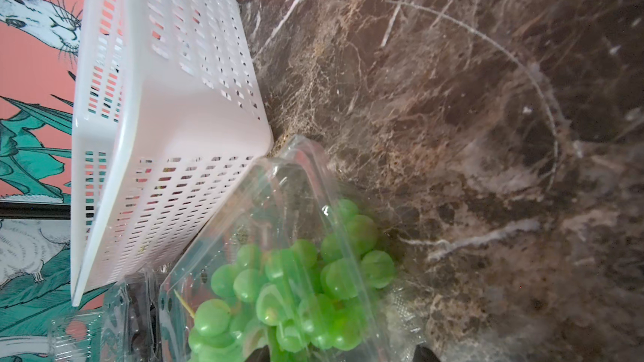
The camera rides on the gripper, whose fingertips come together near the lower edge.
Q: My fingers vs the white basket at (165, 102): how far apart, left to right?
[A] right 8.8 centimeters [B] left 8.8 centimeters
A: B
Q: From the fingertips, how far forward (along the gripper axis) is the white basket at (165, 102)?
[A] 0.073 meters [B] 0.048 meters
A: A
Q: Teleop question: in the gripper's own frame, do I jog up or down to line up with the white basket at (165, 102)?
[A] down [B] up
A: B
